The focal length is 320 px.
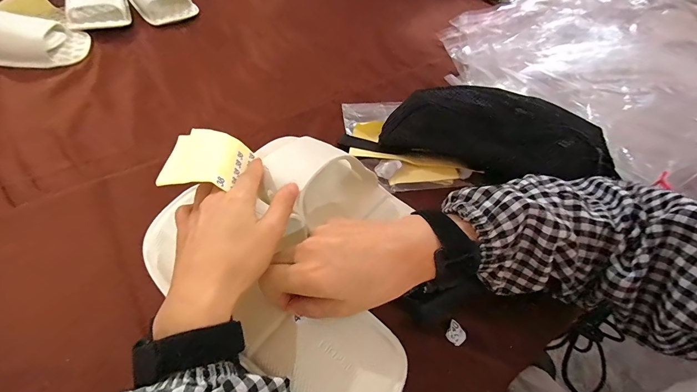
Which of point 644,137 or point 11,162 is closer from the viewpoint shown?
point 11,162

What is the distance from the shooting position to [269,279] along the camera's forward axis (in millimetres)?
255

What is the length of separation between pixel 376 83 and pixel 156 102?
1.125ft

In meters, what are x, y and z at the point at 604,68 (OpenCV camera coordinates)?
(0.380, -0.190, 0.482)

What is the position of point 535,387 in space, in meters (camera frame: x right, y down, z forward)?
(0.234, 0.241, 0.407)

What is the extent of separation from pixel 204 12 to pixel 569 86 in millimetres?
666

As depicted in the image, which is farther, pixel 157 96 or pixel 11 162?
pixel 157 96

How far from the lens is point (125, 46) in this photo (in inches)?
22.10

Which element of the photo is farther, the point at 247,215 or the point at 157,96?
the point at 157,96

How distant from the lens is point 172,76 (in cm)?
52.9

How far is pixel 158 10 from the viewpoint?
607 millimetres

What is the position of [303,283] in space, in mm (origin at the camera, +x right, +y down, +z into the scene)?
(-33, 64, 236)

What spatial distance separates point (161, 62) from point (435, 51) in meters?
0.477

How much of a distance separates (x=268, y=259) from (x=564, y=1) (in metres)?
0.650

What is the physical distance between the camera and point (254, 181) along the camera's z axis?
292mm

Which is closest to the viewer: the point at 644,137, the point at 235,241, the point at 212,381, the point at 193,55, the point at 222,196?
the point at 212,381

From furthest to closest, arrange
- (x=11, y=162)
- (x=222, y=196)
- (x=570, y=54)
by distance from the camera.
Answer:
(x=570, y=54) > (x=11, y=162) > (x=222, y=196)

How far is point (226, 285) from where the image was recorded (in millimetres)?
214

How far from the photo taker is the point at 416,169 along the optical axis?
1.319ft

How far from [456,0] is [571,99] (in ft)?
1.354

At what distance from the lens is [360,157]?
40.8cm

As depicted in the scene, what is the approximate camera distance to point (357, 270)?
0.234 m

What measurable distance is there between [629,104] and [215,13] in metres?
0.719
